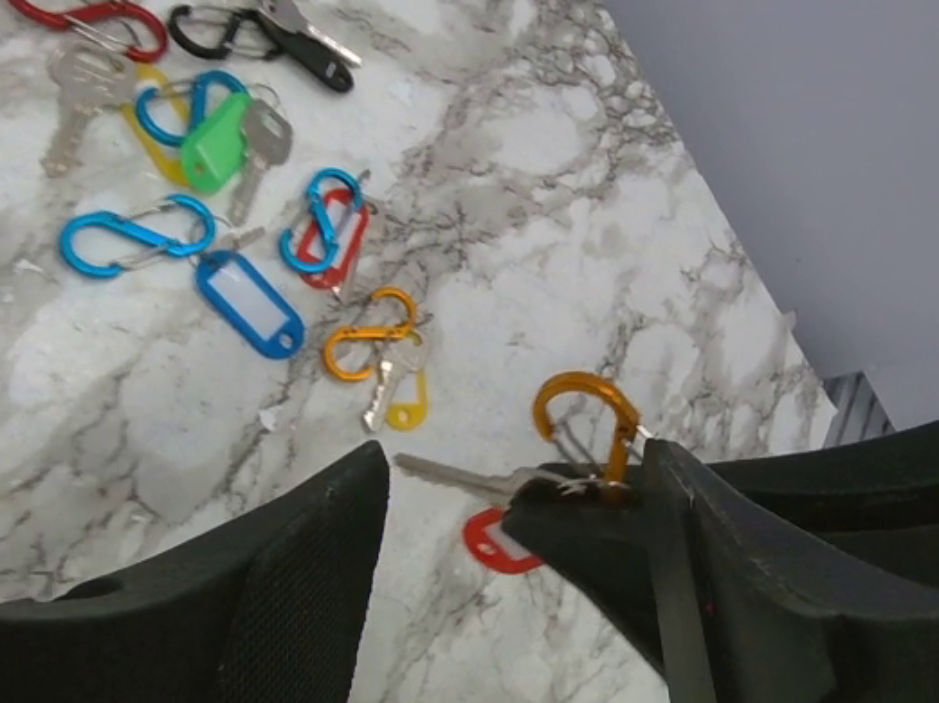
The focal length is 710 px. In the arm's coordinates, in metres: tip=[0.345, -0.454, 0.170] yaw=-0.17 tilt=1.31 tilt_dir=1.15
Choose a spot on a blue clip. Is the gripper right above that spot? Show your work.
Blue clip: pixel (112, 222)
Where the gripper would land: (244, 521)
Gap right in the picture ~ -0.060 m
Gap up in the picture ~ 0.095 m
Picture right, in the arm's axes = (cos(yaw), sin(yaw)) = (cos(-0.17), sin(-0.17)) = (0.986, -0.169)
Picture up, in the arm's axes = (-sin(yaw), cos(yaw)) = (0.169, 0.986)
Move = gap right * picture right + gap up * picture up = -0.060 * (0.986, -0.169) + 0.095 * (0.169, 0.986) = (-0.043, 0.104) m
Goal = tip + move = (0.345, -0.454) + (-0.043, 0.104) = (0.302, -0.350) m
Distance to move = sqrt((-0.043)**2 + 0.104**2) = 0.113 m
Lined up (within 0.02 m)? 0.113 >= 0.02, so no
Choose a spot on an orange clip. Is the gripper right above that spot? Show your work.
Orange clip: pixel (355, 332)
Where the gripper would land: (244, 521)
Gap right in the picture ~ 0.034 m
Gap up in the picture ~ 0.080 m
Picture right, in the arm's axes = (cos(yaw), sin(yaw)) = (cos(-0.17), sin(-0.17)) = (0.986, -0.169)
Picture up, in the arm's axes = (-sin(yaw), cos(yaw)) = (0.169, 0.986)
Move = gap right * picture right + gap up * picture up = 0.034 * (0.986, -0.169) + 0.080 * (0.169, 0.986) = (0.047, 0.073) m
Goal = tip + move = (0.345, -0.454) + (0.047, 0.073) = (0.392, -0.381) m
Distance to move = sqrt(0.047**2 + 0.073**2) = 0.087 m
Lined up (within 0.02 m)? 0.087 >= 0.02, so no
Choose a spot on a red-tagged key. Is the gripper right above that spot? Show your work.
Red-tagged key: pixel (352, 224)
Where the gripper would land: (244, 521)
Gap right in the picture ~ 0.028 m
Gap up in the picture ~ 0.129 m
Picture right, in the arm's axes = (cos(yaw), sin(yaw)) = (cos(-0.17), sin(-0.17)) = (0.986, -0.169)
Picture up, in the arm's axes = (-sin(yaw), cos(yaw)) = (0.169, 0.986)
Move = gap right * picture right + gap up * picture up = 0.028 * (0.986, -0.169) + 0.129 * (0.169, 0.986) = (0.049, 0.122) m
Goal = tip + move = (0.345, -0.454) + (0.049, 0.122) = (0.394, -0.332) m
Distance to move = sqrt(0.049**2 + 0.122**2) = 0.131 m
Lined up (within 0.02 m)? 0.131 >= 0.02, so no
